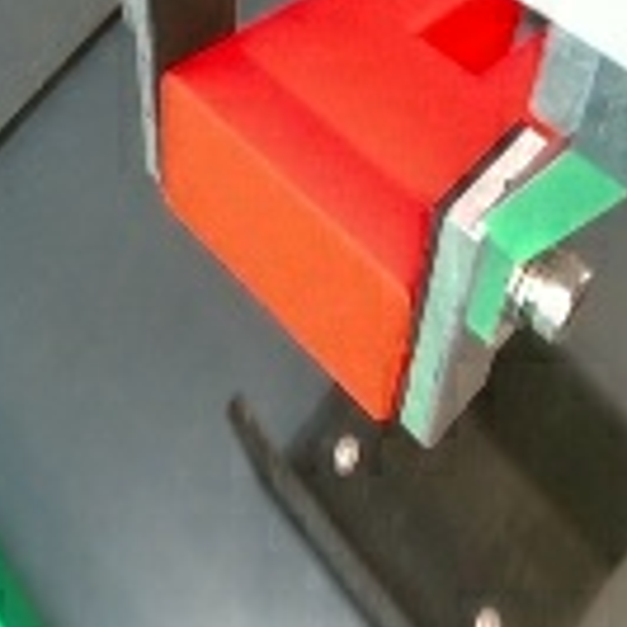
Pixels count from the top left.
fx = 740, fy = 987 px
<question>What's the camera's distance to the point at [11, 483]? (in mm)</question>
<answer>331 mm</answer>
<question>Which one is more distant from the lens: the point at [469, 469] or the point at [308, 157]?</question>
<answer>the point at [469, 469]</answer>
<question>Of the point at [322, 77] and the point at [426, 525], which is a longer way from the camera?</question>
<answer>the point at [426, 525]</answer>
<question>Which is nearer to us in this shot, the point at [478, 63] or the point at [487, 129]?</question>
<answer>the point at [487, 129]</answer>
